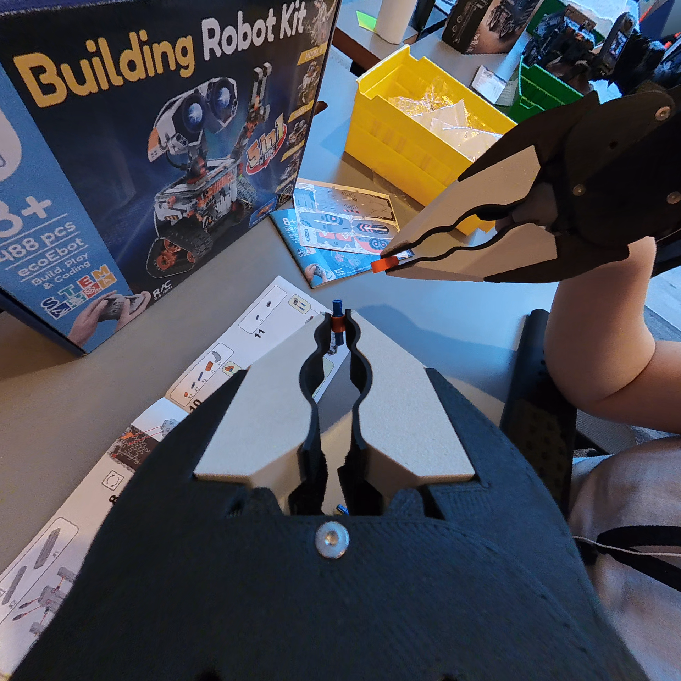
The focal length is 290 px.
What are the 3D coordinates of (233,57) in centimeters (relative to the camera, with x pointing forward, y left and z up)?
(18.6, 7.0, 18.5)

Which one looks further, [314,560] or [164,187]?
[164,187]

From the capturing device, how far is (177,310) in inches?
11.88

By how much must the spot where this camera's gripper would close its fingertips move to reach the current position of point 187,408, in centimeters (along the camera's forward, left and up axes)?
(11.3, 14.2, -7.8)

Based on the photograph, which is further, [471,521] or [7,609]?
[7,609]

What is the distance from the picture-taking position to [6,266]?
0.510ft

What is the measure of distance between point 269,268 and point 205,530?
0.337m

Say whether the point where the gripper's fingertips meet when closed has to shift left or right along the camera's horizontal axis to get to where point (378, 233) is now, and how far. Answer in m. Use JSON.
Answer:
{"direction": "right", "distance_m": 0.060}

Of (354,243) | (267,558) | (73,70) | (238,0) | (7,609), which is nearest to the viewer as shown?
(267,558)

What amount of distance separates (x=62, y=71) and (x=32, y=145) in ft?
0.116

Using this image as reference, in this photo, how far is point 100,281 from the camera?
216 mm

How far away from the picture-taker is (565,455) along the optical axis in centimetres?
36.0

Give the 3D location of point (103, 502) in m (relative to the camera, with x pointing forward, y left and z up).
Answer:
(0.219, 0.182, -0.124)

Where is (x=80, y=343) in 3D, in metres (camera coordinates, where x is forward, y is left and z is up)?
(0.243, 0.221, -0.003)

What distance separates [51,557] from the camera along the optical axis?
0.204 m

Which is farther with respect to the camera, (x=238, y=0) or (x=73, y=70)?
(x=238, y=0)

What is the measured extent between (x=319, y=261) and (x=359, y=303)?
7.7cm

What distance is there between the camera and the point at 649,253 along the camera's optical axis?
0.712 feet

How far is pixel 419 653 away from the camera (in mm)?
39

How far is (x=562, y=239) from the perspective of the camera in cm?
16.7

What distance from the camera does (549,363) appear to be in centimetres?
35.9

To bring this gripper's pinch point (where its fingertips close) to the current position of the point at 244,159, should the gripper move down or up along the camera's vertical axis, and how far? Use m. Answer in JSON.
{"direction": "up", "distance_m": 0.152}

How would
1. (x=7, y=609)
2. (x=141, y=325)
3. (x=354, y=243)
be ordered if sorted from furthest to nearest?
(x=354, y=243)
(x=141, y=325)
(x=7, y=609)

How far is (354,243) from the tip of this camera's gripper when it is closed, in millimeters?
294

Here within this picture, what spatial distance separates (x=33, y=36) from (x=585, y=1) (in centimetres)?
170.2

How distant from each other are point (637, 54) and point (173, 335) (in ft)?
3.638

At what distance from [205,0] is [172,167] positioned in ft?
0.296
